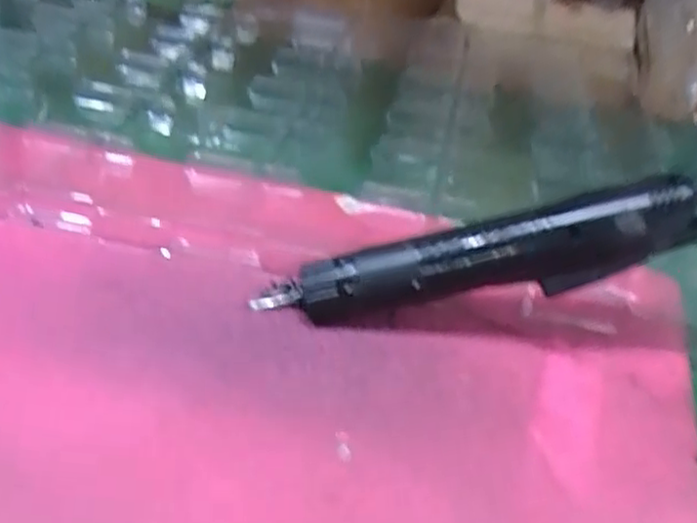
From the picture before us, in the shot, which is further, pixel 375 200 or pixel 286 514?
pixel 375 200

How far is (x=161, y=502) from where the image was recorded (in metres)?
0.28

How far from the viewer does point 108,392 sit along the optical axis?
1.077 feet

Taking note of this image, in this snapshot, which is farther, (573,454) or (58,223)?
(58,223)

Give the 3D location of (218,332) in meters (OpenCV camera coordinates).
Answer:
(-0.068, 0.037, 0.369)

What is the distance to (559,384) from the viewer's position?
352 mm

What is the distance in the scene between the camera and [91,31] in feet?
2.23

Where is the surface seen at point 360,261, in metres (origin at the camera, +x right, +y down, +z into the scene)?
(0.006, 0.000, 0.367)

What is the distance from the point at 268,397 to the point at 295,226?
12.6 cm

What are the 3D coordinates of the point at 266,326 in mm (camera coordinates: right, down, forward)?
(-43, 34, 374)

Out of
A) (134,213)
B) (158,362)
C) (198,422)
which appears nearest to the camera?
(198,422)

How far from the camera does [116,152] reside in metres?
0.49

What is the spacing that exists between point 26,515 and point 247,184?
0.25 m

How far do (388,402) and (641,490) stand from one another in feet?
0.38

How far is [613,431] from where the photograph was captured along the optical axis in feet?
1.09

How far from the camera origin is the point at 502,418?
1.085ft

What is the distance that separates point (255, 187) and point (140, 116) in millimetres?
130

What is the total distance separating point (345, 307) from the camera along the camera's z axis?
1.225 feet

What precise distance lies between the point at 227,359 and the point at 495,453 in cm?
13.5

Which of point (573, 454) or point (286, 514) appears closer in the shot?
point (286, 514)

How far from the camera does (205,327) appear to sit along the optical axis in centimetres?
37.2

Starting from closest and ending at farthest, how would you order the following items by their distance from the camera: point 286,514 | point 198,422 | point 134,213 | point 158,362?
point 286,514, point 198,422, point 158,362, point 134,213

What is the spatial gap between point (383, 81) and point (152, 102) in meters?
0.25
